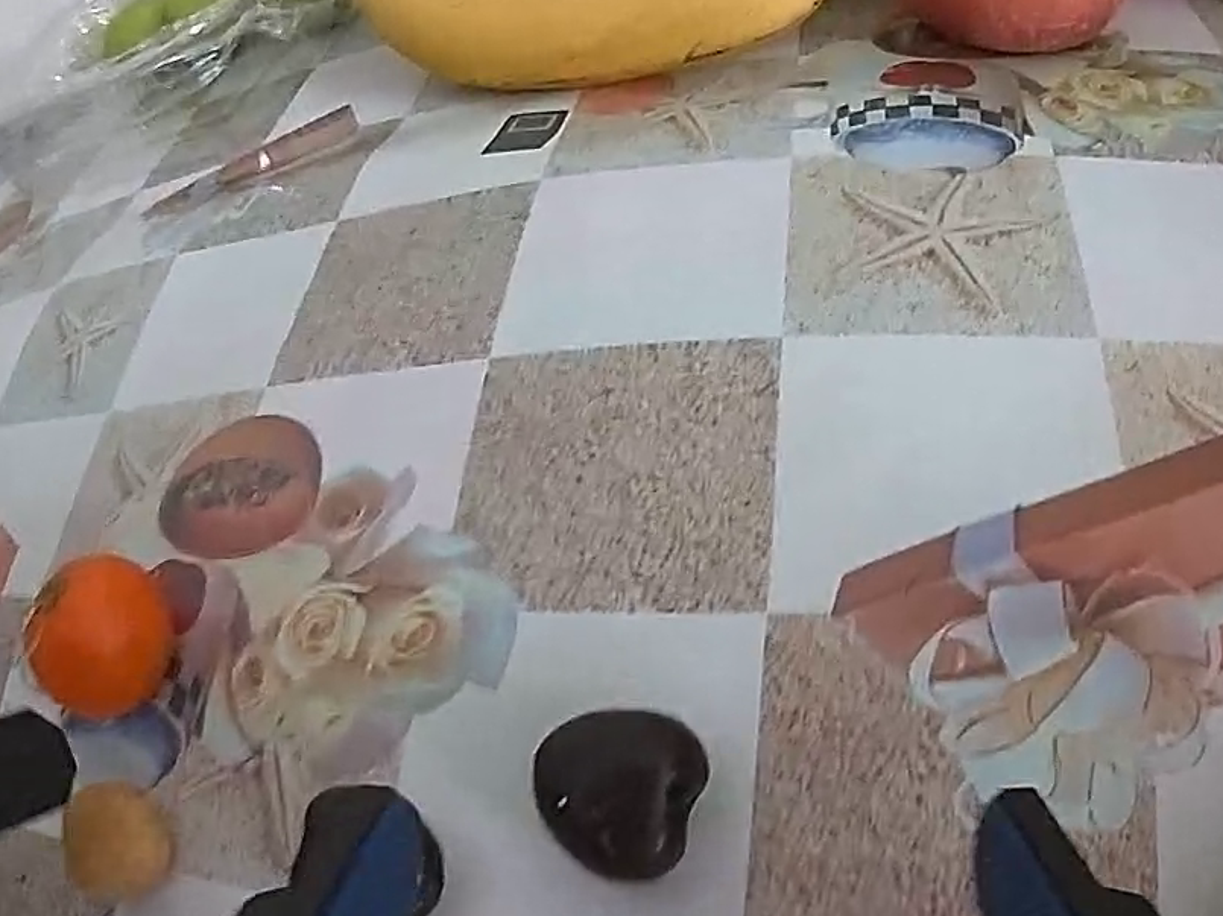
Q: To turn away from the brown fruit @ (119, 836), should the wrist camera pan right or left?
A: right
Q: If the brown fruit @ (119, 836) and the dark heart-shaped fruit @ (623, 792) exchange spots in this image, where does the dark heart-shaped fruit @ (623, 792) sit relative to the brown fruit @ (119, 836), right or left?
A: left
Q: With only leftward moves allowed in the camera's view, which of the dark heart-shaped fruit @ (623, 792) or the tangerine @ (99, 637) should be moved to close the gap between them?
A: the dark heart-shaped fruit
